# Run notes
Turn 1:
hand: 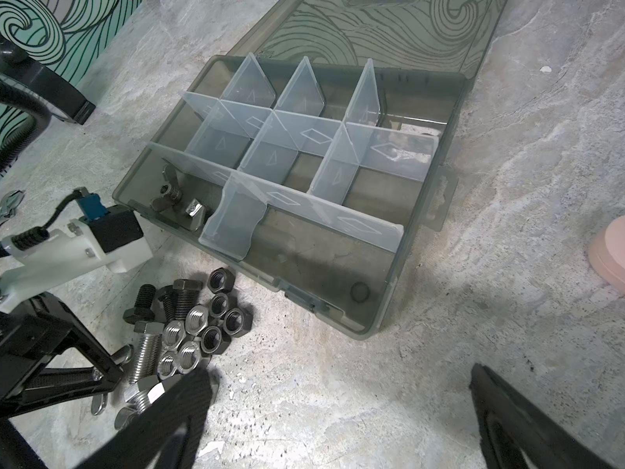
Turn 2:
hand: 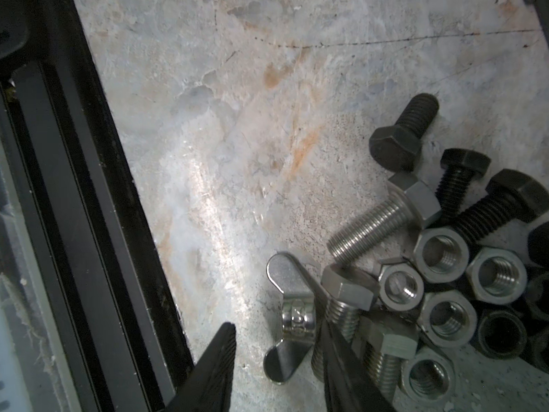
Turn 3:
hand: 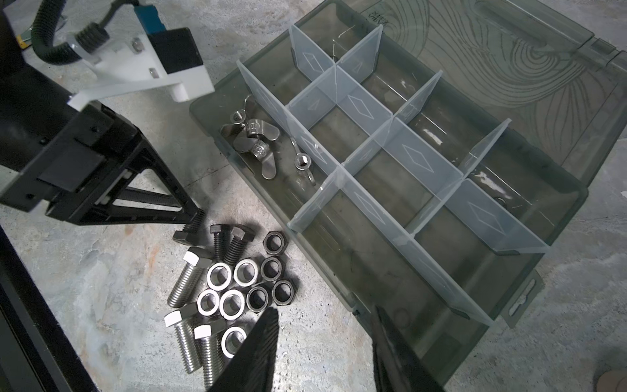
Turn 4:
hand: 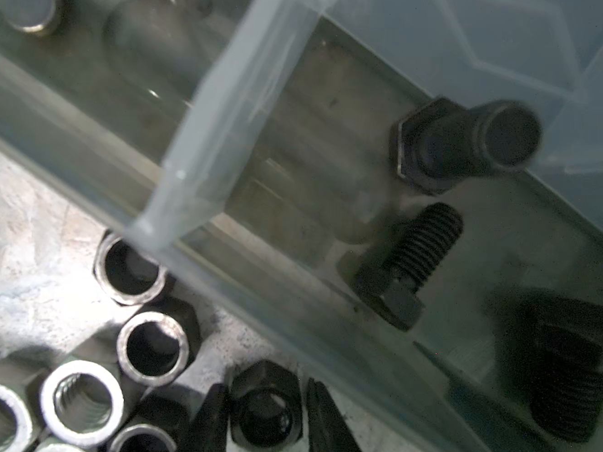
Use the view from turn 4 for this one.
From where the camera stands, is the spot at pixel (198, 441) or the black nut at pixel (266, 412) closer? the spot at pixel (198, 441)
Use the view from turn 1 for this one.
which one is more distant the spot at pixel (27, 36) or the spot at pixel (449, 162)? the spot at pixel (27, 36)
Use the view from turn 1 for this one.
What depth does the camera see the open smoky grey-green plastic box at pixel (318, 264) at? around 9.1 inches
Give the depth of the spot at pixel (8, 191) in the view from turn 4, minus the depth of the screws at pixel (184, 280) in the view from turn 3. -4.7 inches
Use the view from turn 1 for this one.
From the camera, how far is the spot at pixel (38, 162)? around 19.8 inches
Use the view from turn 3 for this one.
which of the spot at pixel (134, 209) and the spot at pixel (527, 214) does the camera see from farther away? the spot at pixel (527, 214)
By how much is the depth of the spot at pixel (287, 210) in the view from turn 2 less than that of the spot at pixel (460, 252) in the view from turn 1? 2.5 inches
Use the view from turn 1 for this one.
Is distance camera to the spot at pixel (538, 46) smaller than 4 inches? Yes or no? no
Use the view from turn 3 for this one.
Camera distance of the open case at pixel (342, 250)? around 8.4 inches
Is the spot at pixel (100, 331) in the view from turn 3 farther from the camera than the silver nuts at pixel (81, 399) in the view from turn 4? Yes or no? yes
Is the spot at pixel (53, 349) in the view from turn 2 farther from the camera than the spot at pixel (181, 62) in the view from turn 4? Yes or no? yes
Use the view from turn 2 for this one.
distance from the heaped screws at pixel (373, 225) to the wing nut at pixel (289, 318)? around 2.3 inches
